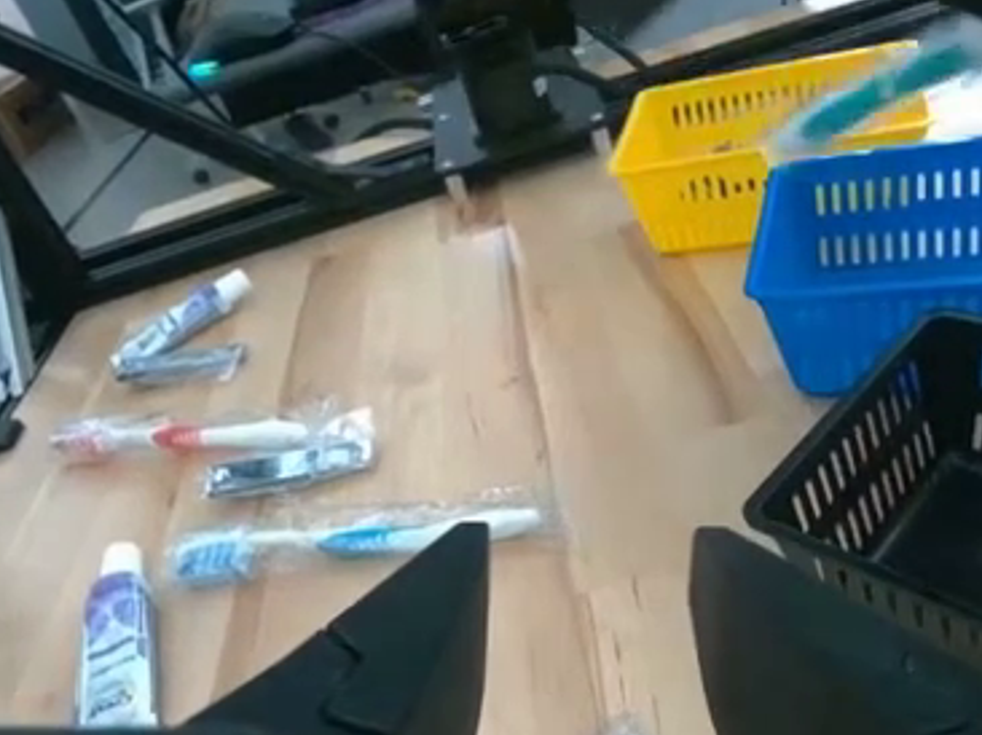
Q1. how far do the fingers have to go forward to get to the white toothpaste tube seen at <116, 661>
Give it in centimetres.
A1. Along the tool axis, the white toothpaste tube seen at <116, 661> sits beyond the tool tip by 17.7 cm.

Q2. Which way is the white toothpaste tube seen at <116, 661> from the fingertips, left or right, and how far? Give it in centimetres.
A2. The left/right displacement of the white toothpaste tube seen at <116, 661> relative to the tool tip is 16.3 cm left.

